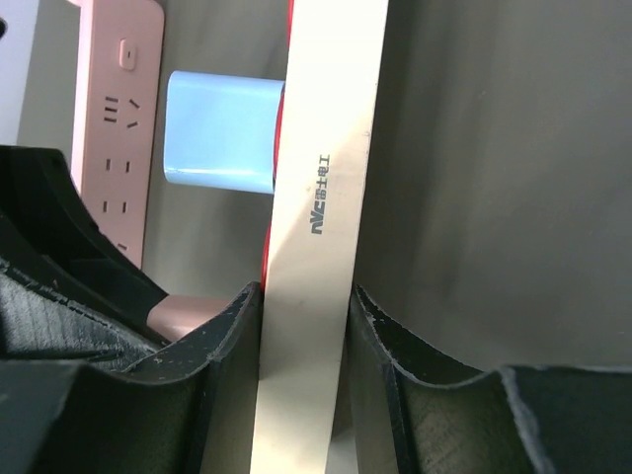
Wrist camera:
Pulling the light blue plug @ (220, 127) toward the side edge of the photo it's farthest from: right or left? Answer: Right.
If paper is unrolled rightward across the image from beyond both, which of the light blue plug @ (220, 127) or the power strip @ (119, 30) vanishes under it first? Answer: The power strip.
